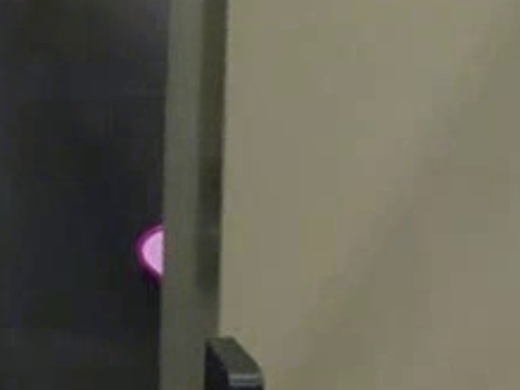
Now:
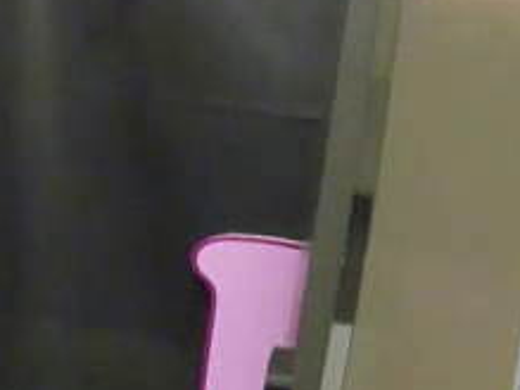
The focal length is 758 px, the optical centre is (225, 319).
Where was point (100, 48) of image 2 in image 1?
[23, 52]
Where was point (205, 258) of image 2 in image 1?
[149, 249]
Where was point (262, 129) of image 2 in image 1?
hidden
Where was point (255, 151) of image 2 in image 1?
hidden
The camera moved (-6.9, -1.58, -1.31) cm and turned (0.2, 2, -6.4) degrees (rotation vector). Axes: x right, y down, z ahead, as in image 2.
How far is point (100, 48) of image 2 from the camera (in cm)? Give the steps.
In image 1: (23, 52)
Lens distortion: too large to triangulate
Depth by eye ≈ 74.4 cm
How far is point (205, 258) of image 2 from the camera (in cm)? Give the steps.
In image 1: (149, 249)
Lens distortion: too large to triangulate
Depth by eye ≈ 73.6 cm
